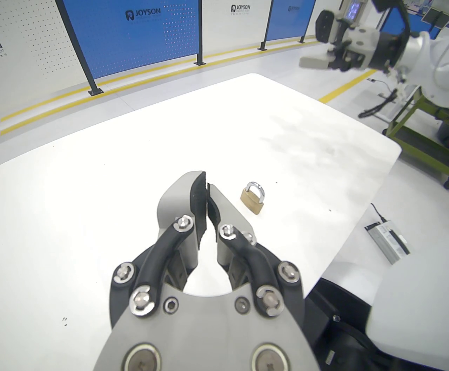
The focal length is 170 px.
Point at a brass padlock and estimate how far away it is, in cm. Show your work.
Pixel: (252, 200)
Opposite edges: (244, 188), (263, 204)
Apparent size = √((263 - 244)² + (204 - 188)²) = 25 px
Physical size ≈ 4.2 cm
Distance from the camera = focal length · physical size / apparent size = 170 · 4.2 / 25 = 28.6 cm
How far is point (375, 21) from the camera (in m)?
3.79
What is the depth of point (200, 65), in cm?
229.1
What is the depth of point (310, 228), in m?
0.29
